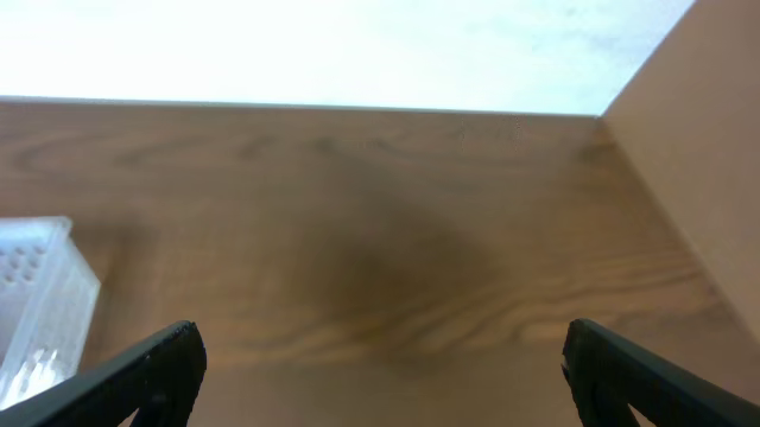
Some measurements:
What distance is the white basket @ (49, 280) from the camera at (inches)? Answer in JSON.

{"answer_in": 11.1}

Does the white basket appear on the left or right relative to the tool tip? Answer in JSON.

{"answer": "left"}

